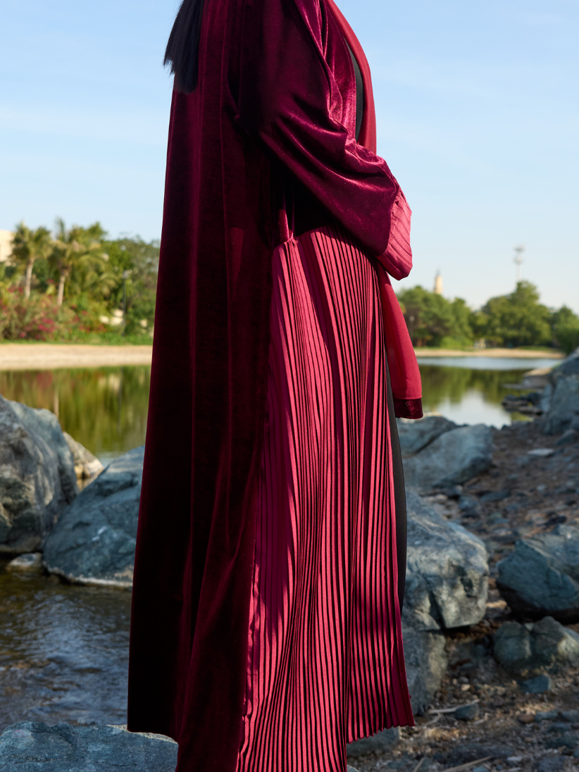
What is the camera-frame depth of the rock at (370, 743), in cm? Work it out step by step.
Opposite edges: (347, 755), (400, 735)
Real span across the view ≈ 19.8 cm
Span in pixels = √((400 − 347)² + (755 − 735)²) = 57 px
Focal length ≈ 890 px
Distance = focal length × real span / span in pixels = 890 × 19.8 / 57 = 309.2 cm
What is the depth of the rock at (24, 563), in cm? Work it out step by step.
Opposite edges: (5, 565), (43, 565)
Real span across the view ≈ 23.3 cm
Span in pixels = 43 − 5 = 38 px
Distance = focal length × real span / span in pixels = 890 × 23.3 / 38 = 545.7 cm
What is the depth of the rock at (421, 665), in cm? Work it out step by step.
Opposite edges: (411, 627), (419, 714)
Real span across the view ≈ 33.7 cm
Span in pixels = √((419 − 411)² + (714 − 627)²) = 87 px
Distance = focal length × real span / span in pixels = 890 × 33.7 / 87 = 344.7 cm
